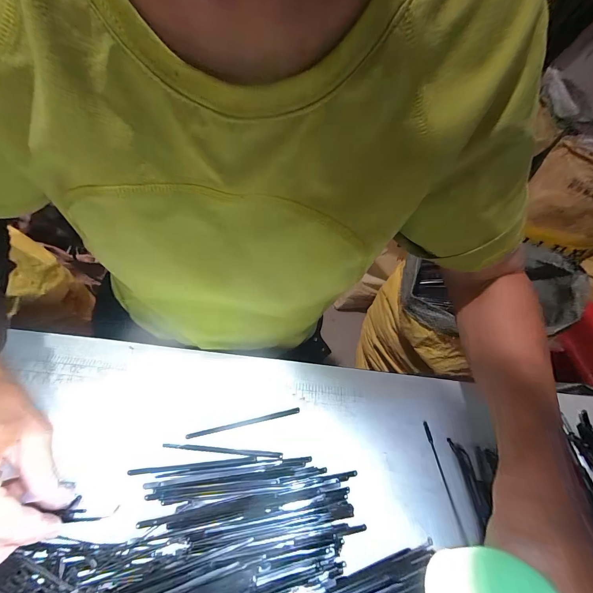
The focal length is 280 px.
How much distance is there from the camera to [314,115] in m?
0.159

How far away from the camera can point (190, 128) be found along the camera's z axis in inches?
6.03

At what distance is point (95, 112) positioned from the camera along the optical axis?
142mm

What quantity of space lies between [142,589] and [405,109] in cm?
33.6

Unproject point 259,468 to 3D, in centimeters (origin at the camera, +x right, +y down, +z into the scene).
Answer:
(-3.0, 13.8, 22.9)

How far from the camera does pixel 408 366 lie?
67.6 cm

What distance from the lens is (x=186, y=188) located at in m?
0.176

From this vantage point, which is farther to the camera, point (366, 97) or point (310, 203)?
point (310, 203)

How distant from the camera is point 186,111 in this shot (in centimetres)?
14.7

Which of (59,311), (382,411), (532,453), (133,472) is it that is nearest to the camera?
(532,453)

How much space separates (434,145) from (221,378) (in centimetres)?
25.8

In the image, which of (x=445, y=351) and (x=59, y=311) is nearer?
(x=445, y=351)

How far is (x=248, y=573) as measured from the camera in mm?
184

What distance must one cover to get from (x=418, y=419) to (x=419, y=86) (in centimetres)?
26.1

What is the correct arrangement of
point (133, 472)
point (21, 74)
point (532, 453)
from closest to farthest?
point (21, 74)
point (532, 453)
point (133, 472)

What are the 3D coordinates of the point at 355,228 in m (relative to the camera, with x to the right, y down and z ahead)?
(0.040, -0.046, 0.191)

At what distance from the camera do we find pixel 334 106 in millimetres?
157

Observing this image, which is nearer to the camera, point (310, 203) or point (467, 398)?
point (310, 203)

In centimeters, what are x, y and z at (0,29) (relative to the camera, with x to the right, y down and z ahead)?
(-13.1, -11.9, 12.5)

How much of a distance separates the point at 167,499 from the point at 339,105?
0.956 ft

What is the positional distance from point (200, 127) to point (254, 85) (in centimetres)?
3.5

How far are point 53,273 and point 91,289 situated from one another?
0.155m

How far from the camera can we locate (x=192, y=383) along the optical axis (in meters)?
0.275
